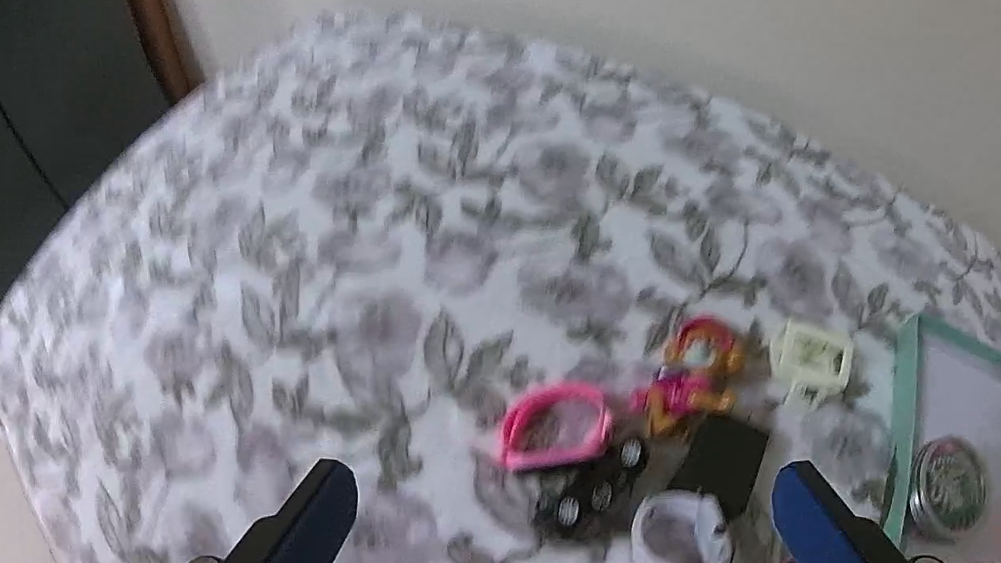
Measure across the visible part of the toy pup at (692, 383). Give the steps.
True size ≈ 4.5 cm
Opposite edges: (664, 365), (730, 409)
Size in pixels = sqrt((730 - 664)^2 + (409 - 365)^2) = 79 px
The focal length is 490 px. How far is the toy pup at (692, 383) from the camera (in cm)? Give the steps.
Distance from the camera = focal length * true size / size in pixels = 490 * 4.5 / 79 = 27.9 cm
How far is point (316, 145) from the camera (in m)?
0.404
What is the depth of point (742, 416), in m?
0.286
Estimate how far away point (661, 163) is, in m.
0.397
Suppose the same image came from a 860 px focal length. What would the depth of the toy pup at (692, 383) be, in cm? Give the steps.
Distance from the camera = focal length * true size / size in pixels = 860 * 4.5 / 79 = 49.0 cm
